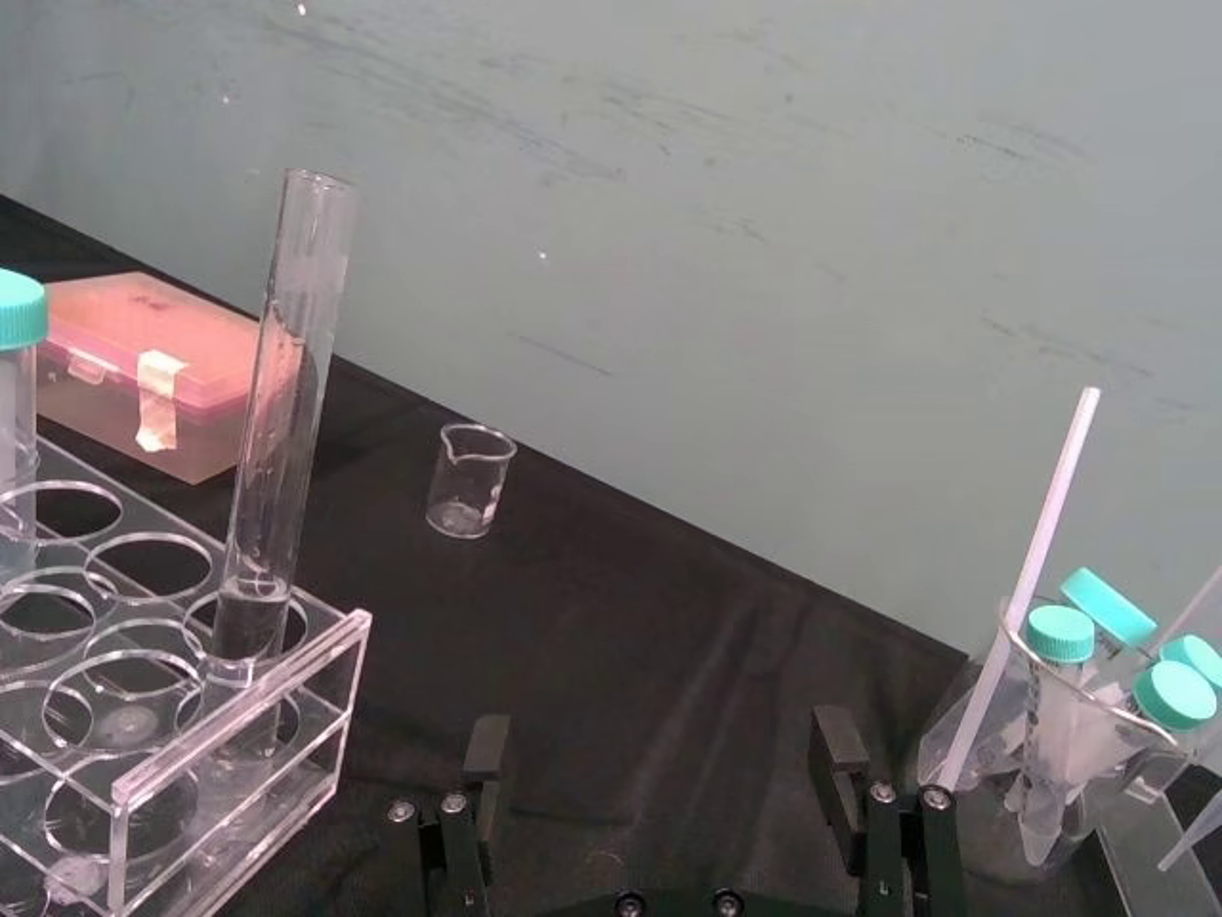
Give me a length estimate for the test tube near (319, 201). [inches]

5.1in

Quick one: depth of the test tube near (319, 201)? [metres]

0.178m

